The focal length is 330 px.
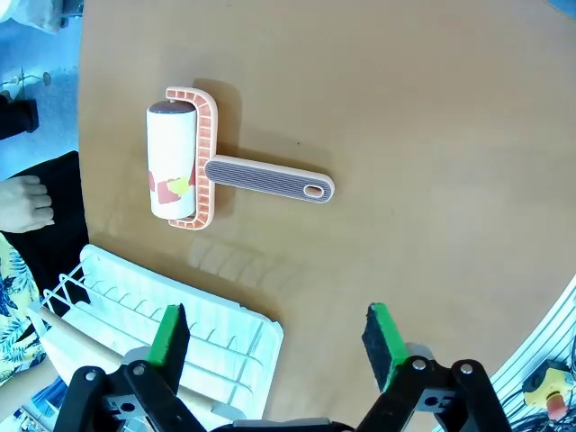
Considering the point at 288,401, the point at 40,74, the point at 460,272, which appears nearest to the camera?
the point at 460,272

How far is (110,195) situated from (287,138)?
0.245 m

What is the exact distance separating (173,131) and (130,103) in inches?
3.74

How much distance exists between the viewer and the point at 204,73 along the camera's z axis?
260mm

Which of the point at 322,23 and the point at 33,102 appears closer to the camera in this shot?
the point at 322,23

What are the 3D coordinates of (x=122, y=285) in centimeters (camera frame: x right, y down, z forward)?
(-23.1, 8.9, 41.1)

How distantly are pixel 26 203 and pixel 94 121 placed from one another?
218 mm

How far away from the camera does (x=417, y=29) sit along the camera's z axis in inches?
7.79

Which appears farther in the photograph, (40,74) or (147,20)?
(40,74)

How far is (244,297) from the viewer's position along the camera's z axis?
1.270 feet

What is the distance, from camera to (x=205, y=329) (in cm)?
38.8

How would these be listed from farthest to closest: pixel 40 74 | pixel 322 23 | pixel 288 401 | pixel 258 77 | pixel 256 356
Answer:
pixel 40 74 → pixel 288 401 → pixel 256 356 → pixel 258 77 → pixel 322 23

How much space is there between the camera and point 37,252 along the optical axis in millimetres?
464

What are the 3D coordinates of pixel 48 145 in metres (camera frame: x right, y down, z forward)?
(-1.345, -0.429, 1.441)

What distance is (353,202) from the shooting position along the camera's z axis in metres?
0.285

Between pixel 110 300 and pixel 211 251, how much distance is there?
0.654 ft

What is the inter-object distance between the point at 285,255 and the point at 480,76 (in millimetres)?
247

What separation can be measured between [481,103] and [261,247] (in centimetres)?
25.0

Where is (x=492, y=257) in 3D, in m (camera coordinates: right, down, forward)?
(0.196, 0.034, 0.270)

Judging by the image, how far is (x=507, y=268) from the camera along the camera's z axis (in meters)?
0.271

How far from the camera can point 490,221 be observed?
25.4 centimetres

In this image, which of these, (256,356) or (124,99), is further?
(256,356)

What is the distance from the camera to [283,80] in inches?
9.73
